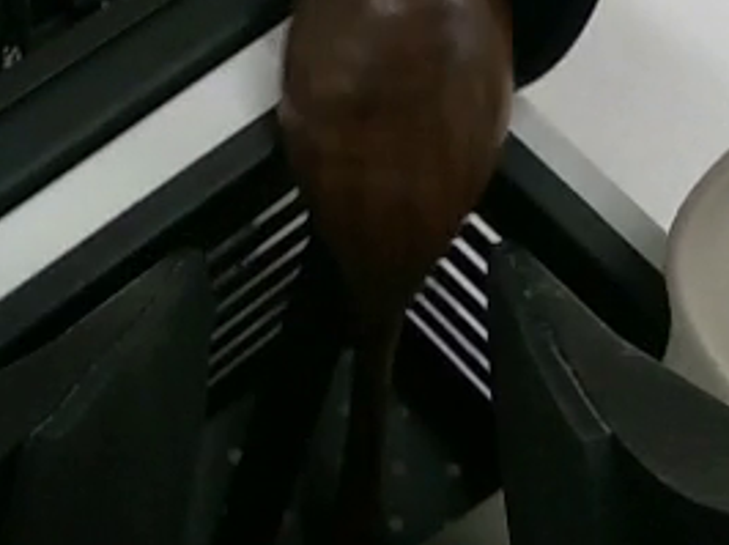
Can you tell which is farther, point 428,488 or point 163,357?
point 428,488

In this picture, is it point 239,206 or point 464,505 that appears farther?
point 464,505

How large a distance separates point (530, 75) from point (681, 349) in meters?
0.04

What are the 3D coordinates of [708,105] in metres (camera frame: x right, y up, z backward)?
(0.101, 0.049, -0.312)

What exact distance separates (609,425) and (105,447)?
0.04 m

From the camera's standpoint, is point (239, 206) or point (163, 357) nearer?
point (163, 357)

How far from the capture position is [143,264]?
15.4cm

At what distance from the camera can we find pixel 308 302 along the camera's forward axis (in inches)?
7.39

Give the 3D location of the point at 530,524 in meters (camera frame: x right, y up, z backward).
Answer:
(0.018, -0.026, -0.118)

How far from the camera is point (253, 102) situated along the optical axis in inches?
6.26

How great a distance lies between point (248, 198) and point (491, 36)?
0.143 ft

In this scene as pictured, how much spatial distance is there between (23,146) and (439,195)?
2.35 inches

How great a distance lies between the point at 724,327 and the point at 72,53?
3.91 inches

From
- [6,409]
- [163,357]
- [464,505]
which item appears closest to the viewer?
[6,409]

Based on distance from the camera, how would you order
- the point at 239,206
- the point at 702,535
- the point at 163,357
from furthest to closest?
1. the point at 239,206
2. the point at 163,357
3. the point at 702,535

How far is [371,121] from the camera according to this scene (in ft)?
0.46

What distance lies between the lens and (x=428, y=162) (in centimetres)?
14.3

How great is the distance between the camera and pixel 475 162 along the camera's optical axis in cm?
14.6

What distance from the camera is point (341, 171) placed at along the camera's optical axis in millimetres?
145

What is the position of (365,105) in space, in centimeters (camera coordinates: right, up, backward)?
(0.0, 2.2, -13.9)

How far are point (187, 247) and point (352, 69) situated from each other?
0.125 feet

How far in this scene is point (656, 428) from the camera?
0.281 ft

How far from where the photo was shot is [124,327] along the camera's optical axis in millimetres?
115
